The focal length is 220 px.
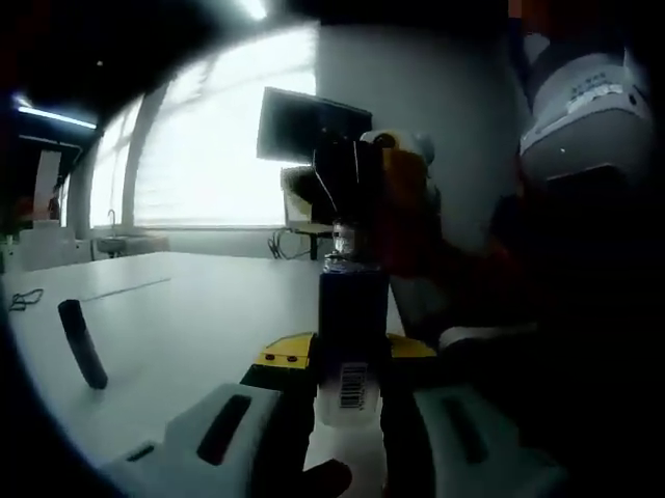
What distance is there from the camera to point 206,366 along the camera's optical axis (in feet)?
0.544

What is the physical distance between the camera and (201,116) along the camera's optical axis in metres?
1.397

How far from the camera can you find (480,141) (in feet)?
3.489

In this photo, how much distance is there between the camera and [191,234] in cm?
141.9

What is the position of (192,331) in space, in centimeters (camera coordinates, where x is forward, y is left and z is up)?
(23.2, 20.2, -12.8)

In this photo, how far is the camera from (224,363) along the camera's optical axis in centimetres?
17.9

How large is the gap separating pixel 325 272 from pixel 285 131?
0.976 meters

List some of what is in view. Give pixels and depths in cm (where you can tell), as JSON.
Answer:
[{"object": "cosmetic bottle", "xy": [351, 323], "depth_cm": 9.4}, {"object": "white table", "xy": [197, 312], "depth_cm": 29.6}, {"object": "black cap", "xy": [348, 192], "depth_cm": 8.8}, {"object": "dark slim tube", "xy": [81, 346]}]

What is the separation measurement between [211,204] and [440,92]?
1.760m

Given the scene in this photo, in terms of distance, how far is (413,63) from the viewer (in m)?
1.109

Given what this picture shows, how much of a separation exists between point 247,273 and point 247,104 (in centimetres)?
139.2

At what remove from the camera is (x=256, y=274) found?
0.614m

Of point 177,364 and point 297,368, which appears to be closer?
point 297,368

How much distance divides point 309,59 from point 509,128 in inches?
60.48

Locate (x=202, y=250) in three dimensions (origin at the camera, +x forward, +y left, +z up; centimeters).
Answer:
(141.1, 103.4, -9.2)

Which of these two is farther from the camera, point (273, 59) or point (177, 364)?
point (273, 59)

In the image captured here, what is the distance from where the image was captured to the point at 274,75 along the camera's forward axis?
1298 mm

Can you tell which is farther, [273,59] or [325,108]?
[273,59]
